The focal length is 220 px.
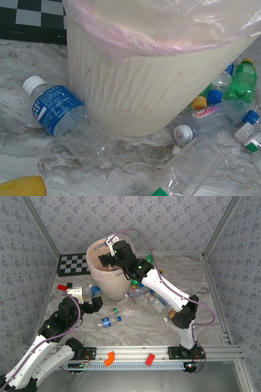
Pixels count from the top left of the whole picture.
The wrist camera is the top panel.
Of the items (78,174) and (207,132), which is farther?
(207,132)

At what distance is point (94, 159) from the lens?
34.3 cm

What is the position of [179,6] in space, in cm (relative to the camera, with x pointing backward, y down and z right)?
(-15.4, -6.4, 3.4)

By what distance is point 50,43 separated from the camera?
0.454 m

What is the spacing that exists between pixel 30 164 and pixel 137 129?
162mm

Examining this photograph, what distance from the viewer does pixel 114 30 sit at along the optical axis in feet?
0.638

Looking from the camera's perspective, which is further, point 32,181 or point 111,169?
point 111,169

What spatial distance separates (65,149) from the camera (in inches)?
13.49

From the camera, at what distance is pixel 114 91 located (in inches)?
10.98

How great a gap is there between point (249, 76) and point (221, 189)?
26.6cm

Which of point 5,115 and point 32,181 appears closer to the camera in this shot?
point 32,181

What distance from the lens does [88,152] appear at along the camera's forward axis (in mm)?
347

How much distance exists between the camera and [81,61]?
27.9cm

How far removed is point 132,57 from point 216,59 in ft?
0.285

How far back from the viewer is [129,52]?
20.8cm

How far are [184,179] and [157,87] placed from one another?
14.0 centimetres

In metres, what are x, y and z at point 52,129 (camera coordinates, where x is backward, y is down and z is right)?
(-0.314, 0.044, -0.107)
